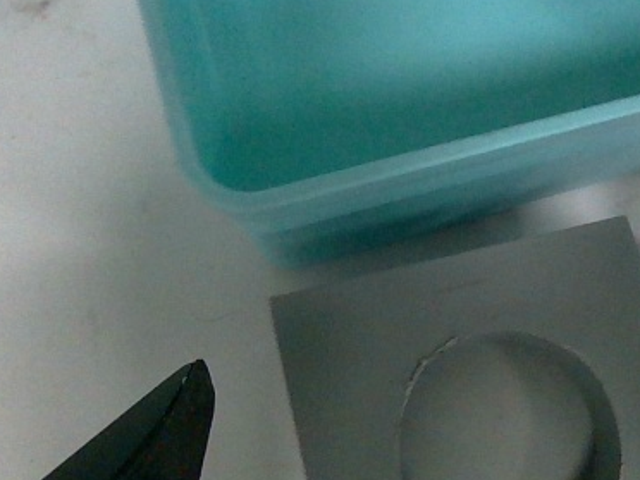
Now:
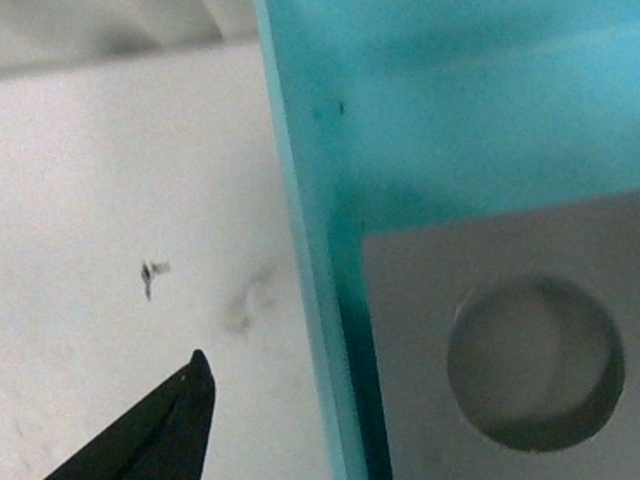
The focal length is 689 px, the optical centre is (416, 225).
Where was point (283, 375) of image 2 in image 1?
[92, 56]
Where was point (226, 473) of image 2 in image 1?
[26, 157]
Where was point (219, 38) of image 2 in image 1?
out of view
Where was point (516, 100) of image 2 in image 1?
out of view
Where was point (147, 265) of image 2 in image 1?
out of view
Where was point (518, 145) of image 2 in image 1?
out of view
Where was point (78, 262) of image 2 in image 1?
out of view
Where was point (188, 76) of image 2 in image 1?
out of view
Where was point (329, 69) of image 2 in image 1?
out of view
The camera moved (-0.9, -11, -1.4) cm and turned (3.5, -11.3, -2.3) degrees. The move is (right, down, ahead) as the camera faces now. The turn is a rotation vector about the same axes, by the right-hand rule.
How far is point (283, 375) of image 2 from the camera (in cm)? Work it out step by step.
Same point in image 1: (92, 56)
Lens distortion: small
With the camera's turn undone = (92, 56) rotated by (-3.5, 11.3, 2.3) degrees = (254, 101)
Shift in y = 101 - 375 = -274 px
Pixels from centre = 101 - 225 = -124 px
Depth = (focal length * move down - pixels from centre * move ahead) / shift = (689 * (-11) - (-124) * (-1.4)) / (-274) = (-7579 - 173.6) / (-274) = -7752.6 / (-274) = 28.3 cm
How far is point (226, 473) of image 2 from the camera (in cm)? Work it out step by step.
Same point in image 1: (26, 157)
Lens distortion: small
With the camera's turn undone = (26, 157) rotated by (-3.5, 11.3, 2.3) degrees = (192, 192)
Shift in y = 192 - 473 = -281 px
Pixels from centre = 192 - 225 = -33 px
Depth = (focal length * move down - pixels from centre * move ahead) / shift = (689 * (-11) - (-33) * (-1.4)) / (-281) = (-7579 - 46.2) / (-281) = -7625.2 / (-281) = 27.1 cm
